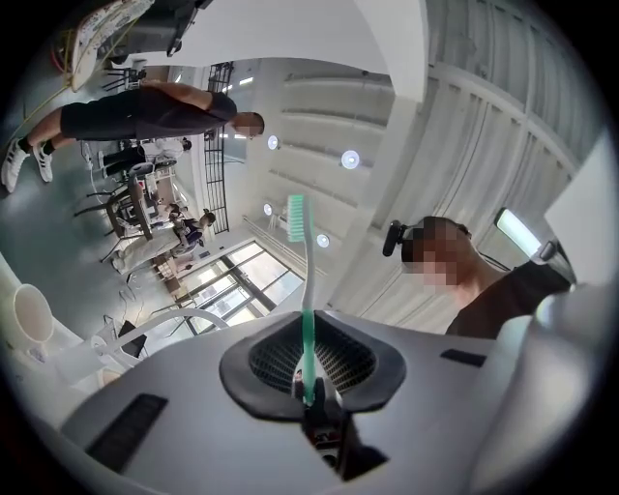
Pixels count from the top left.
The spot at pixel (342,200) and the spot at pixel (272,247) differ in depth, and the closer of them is the spot at pixel (342,200).
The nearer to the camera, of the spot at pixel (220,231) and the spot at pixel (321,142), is the spot at pixel (321,142).
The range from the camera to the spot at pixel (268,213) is 619 centimetres.
